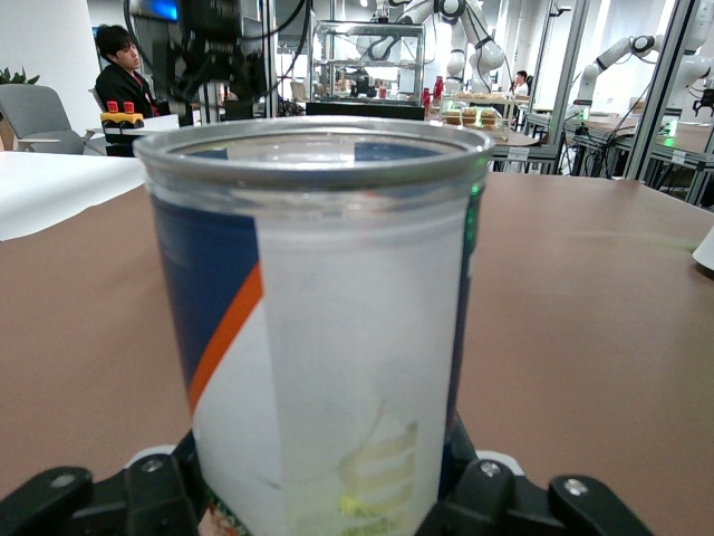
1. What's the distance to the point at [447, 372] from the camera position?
Around 9.5 cm.
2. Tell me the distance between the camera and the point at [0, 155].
Around 112.6 cm.
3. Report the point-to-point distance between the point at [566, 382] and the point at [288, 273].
Around 35.1 cm.
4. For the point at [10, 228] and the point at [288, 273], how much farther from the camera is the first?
Around 56.5 cm.
